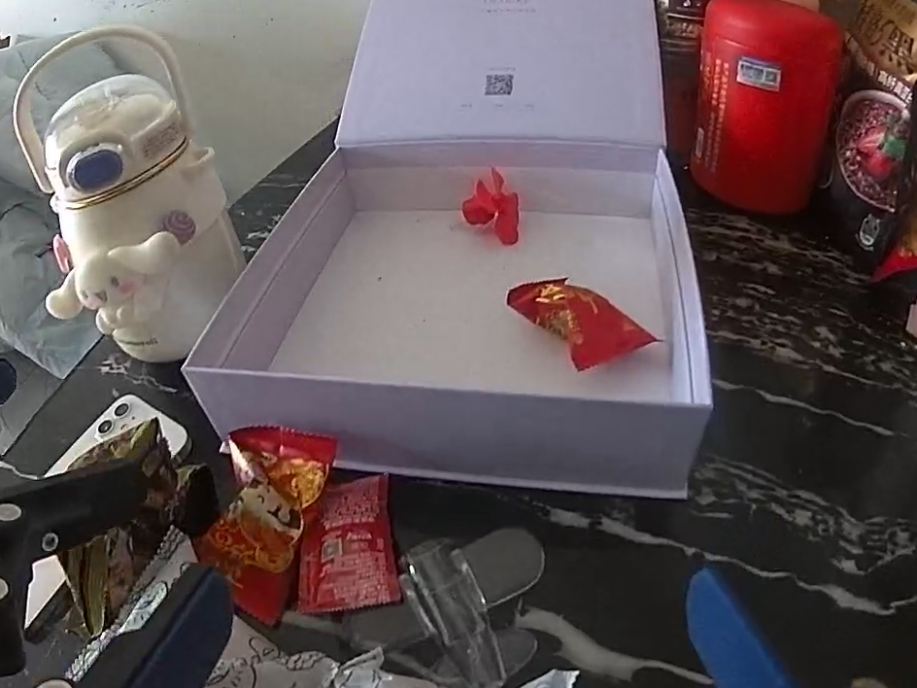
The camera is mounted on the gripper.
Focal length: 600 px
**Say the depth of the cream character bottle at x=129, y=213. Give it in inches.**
Approx. 10.1 in

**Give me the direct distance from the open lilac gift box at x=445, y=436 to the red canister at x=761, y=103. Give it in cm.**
Approx. 30.9 cm

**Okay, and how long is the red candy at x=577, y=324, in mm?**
Approx. 64 mm

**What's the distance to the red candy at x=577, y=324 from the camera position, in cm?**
Approx. 28.2 cm

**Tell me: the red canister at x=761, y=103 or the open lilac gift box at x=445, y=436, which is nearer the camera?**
The open lilac gift box

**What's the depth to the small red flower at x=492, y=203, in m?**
Approx. 0.370 m

